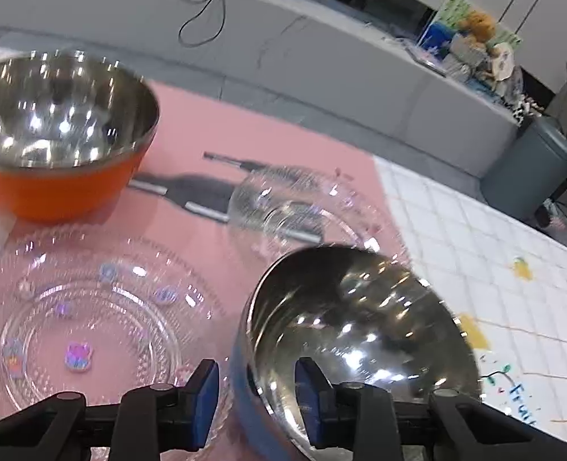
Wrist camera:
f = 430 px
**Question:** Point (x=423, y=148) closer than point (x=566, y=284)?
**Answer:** no

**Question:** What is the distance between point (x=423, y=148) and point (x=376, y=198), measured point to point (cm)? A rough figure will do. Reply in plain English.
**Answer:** The distance from point (x=423, y=148) to point (x=376, y=198) is 121cm.

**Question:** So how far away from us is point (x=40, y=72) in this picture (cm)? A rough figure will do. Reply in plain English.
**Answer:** From the viewpoint of this photo, point (x=40, y=72) is 22cm away.

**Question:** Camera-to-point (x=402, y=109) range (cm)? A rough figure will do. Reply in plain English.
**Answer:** Relative to the camera, point (x=402, y=109) sits at a depth of 138cm.

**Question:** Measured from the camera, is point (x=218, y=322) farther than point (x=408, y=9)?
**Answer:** no

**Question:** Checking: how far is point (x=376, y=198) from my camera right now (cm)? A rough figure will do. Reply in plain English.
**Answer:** The range from the camera to point (x=376, y=198) is 39cm.

